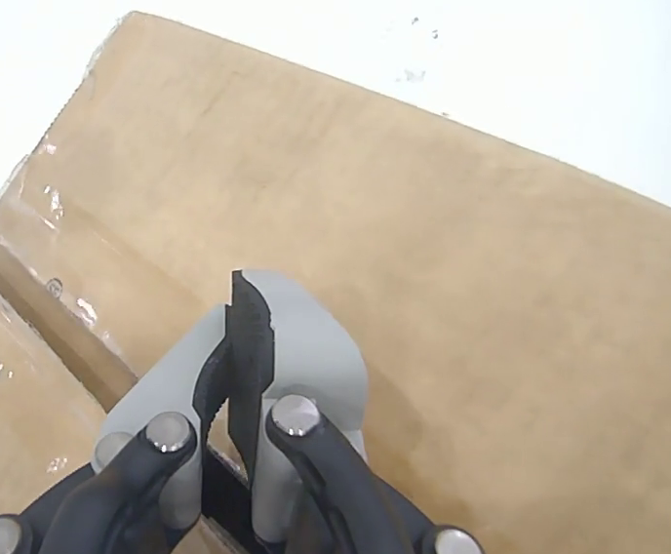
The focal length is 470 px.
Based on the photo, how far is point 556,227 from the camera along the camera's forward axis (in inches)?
4.70

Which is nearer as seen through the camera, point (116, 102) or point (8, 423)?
point (8, 423)

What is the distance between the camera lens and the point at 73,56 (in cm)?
45.8

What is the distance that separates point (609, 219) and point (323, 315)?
70 mm

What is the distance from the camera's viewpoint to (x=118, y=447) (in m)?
0.076

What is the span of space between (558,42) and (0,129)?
1.695 ft

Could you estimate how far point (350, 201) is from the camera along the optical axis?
13.5 cm

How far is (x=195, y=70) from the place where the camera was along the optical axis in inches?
6.57

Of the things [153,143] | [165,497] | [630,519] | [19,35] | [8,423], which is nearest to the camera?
[165,497]

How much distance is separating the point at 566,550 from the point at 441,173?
0.091 meters

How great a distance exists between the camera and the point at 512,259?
12.0cm

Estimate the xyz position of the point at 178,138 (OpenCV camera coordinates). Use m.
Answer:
(-0.055, -0.048, 0.160)

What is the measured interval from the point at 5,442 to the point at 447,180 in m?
0.156

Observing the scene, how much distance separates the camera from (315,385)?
0.087m

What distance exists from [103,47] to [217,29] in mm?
256

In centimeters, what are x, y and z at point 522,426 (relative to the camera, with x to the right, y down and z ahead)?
(4.0, 3.3, 10.9)

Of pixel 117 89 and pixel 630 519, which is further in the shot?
pixel 117 89

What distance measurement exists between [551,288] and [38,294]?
0.559 feet

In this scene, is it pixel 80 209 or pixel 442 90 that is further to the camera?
pixel 442 90

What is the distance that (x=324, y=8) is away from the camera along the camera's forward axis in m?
0.386

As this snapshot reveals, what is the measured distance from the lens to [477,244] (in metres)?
0.123

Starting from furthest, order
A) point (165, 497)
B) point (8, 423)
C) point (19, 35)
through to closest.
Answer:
point (19, 35) > point (8, 423) > point (165, 497)

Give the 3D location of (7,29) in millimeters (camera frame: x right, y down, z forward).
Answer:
(-393, -303, 509)
